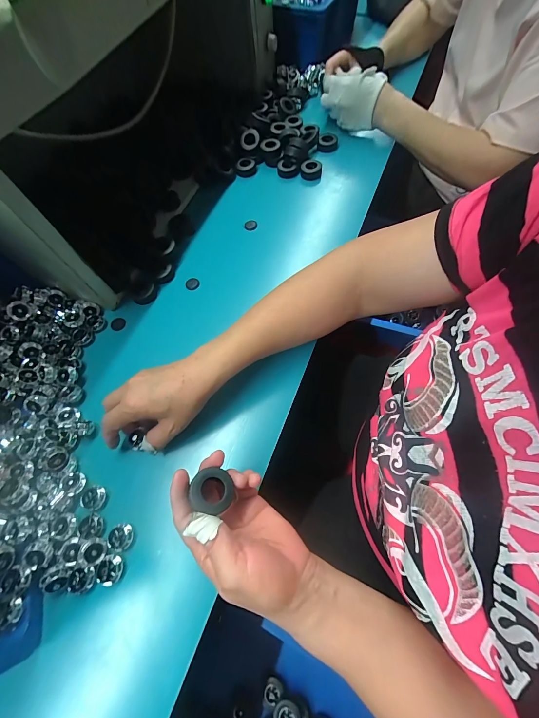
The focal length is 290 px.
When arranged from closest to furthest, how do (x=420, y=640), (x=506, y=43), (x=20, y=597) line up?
(x=420, y=640), (x=20, y=597), (x=506, y=43)

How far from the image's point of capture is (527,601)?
15.7 cm

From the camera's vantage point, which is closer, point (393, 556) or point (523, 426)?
point (523, 426)

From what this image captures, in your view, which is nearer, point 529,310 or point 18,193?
point 529,310

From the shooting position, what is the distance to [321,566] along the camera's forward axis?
256mm

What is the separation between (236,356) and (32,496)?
26.8 cm

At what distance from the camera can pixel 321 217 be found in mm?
496

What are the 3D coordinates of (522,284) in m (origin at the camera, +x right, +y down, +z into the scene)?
(0.161, -0.047, 0.187)

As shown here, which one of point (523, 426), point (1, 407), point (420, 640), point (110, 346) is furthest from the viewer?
point (110, 346)

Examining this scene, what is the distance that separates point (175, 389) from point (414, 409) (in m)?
0.226

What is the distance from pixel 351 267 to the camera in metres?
0.290

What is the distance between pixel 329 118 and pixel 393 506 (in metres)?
0.705

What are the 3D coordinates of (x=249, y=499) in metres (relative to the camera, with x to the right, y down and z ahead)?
(-0.019, 0.133, 0.280)

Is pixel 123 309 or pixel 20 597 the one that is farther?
pixel 123 309

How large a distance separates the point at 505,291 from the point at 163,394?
29.6 cm

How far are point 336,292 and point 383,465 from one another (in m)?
0.181

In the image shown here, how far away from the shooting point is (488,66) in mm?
520

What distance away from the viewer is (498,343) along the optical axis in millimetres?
188

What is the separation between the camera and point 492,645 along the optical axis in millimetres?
173

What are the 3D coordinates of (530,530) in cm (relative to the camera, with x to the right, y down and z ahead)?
(13.9, 9.1, 15.6)

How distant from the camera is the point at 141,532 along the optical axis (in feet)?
1.019

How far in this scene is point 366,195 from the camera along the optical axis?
541 mm

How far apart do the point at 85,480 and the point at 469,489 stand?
37.6 cm
